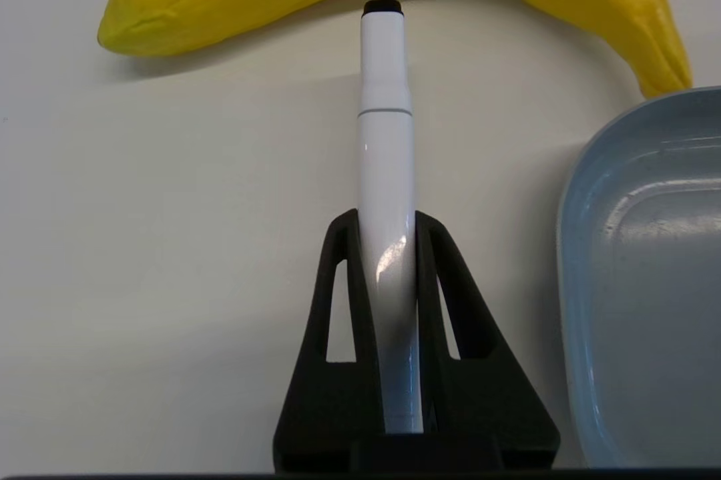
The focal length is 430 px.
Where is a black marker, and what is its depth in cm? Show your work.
Pixel: (386, 160)
Edges: (359, 217), (415, 215)
Size in pixels = sqrt((415 - 359)^2 + (217 - 215)^2) = 56 px
Physical size: about 1.5 cm
Depth = focal length * physical size / size in pixels = 430 * 1.5 / 56 = 11.5 cm
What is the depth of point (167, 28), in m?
0.151
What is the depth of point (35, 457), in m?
0.153
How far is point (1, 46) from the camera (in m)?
0.184
